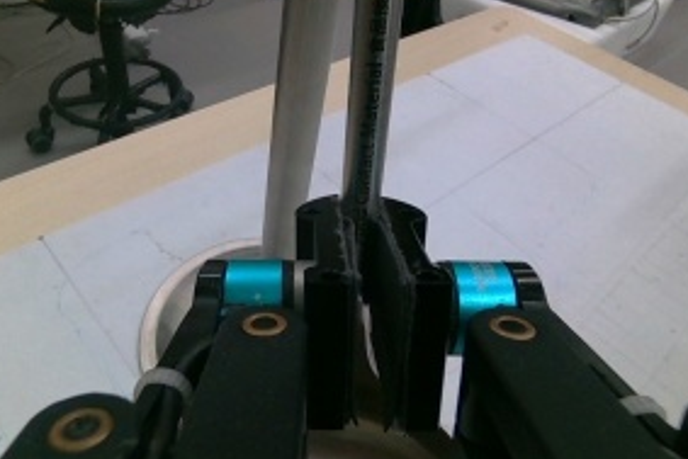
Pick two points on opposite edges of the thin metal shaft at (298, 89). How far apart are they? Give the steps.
Actual span ≈ 1.8 cm
Edges: (274, 87), (325, 93)
Span in pixels = √((325 − 274)² + (93 − 87)²) = 51 px
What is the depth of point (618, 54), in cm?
210.1
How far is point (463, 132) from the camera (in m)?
0.488
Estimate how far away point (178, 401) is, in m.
0.064
